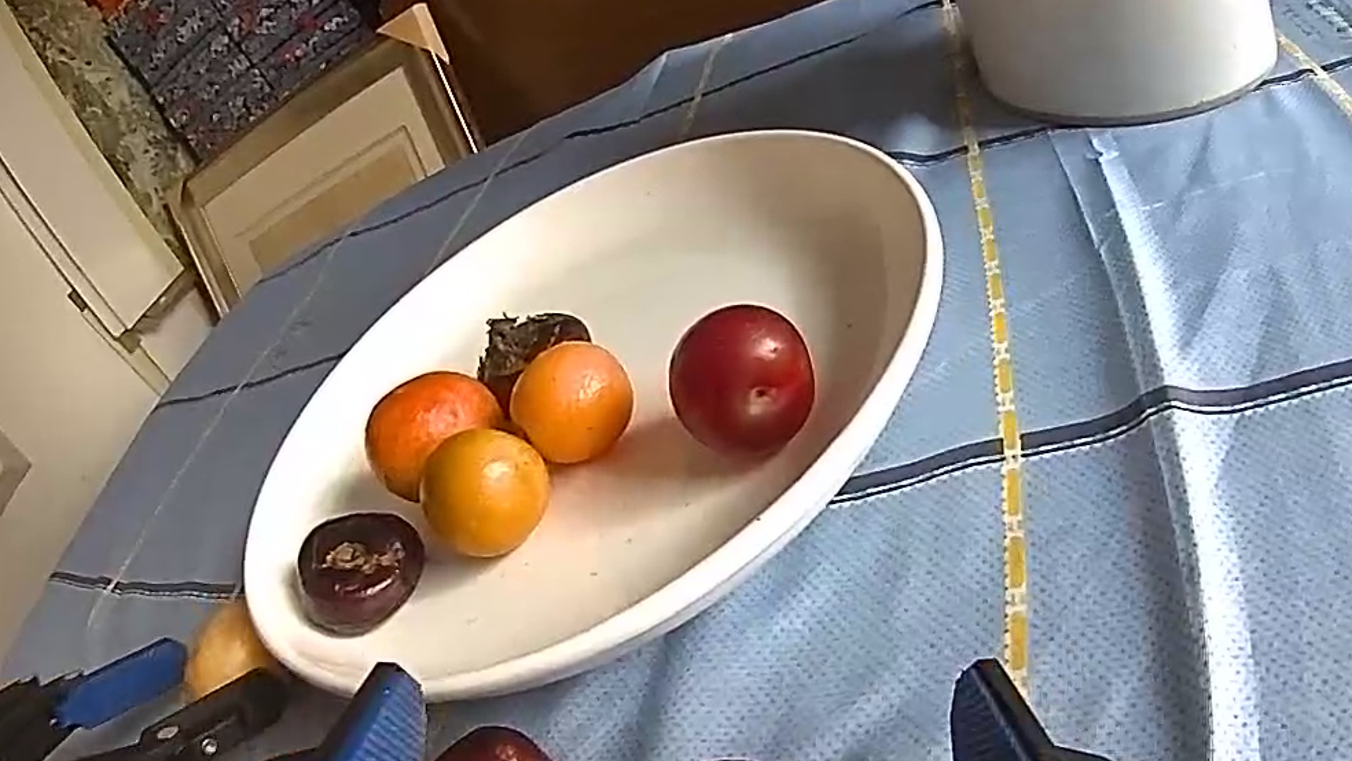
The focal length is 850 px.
Does the left half of the photo contain more or less of the chestnut at (360, 568) than the right half? more
If the chestnut at (360, 568) slid steadily rightward across the picture while the smaller orange at (575, 393) stayed put, would their side-to-side gap shrink at first? yes
